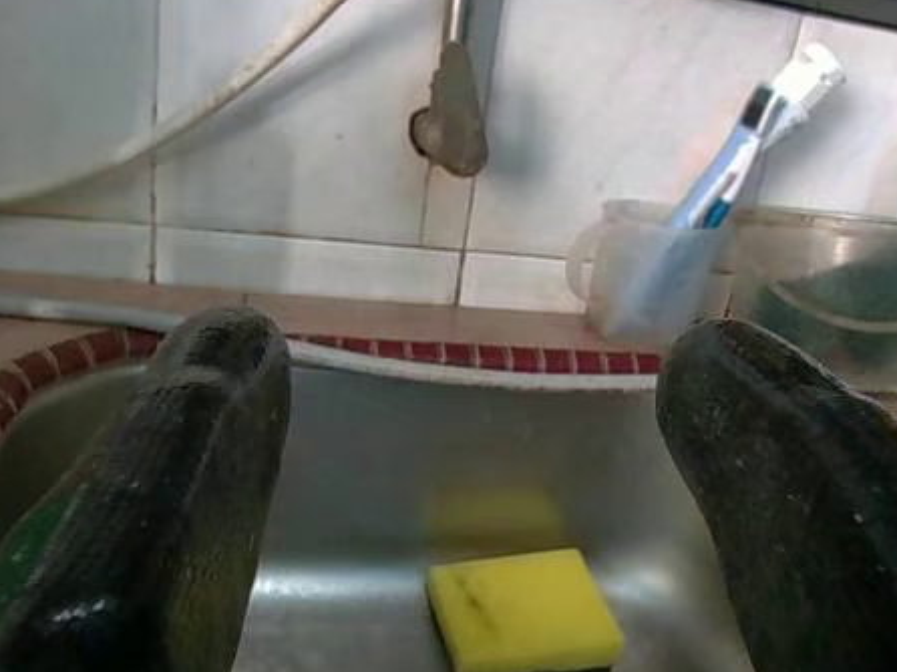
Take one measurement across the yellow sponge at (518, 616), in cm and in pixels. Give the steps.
Actual span: about 9.7 cm
Opposite edges: (441, 626), (607, 605)
Apparent span = sqrt((607 - 441)^2 + (626 - 605)^2) = 167 px
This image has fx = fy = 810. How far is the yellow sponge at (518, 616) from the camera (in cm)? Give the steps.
Depth = focal length * actual span / apparent span = 810 * 9.7 / 167 = 47.0 cm
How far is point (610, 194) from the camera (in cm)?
52.0
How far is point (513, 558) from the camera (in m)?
0.485
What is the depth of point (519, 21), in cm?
47.5
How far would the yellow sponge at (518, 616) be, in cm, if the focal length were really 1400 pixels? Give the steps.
Depth = focal length * actual span / apparent span = 1400 * 9.7 / 167 = 81.3 cm
